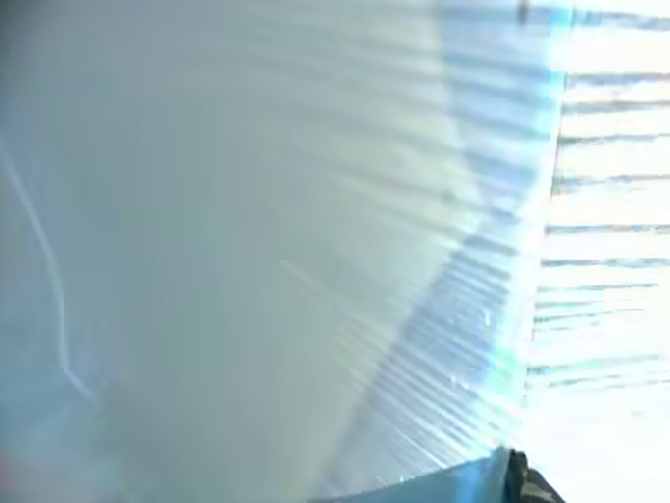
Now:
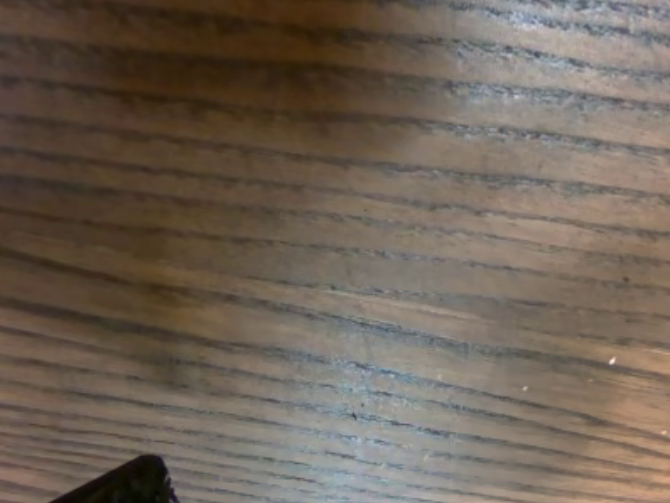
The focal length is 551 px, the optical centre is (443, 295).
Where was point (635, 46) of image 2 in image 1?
out of view
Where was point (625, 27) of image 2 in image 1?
out of view
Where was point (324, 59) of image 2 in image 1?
out of view
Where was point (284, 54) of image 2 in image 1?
out of view
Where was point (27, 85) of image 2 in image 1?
out of view
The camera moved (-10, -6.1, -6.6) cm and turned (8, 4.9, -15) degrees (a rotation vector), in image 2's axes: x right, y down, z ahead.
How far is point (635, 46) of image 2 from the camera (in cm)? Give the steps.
In image 1: out of view, so can't triangulate
Depth by eye ≈ 9.0 cm
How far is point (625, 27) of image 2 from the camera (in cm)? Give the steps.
In image 1: out of view, so can't triangulate
Depth by eye ≈ 8.8 cm
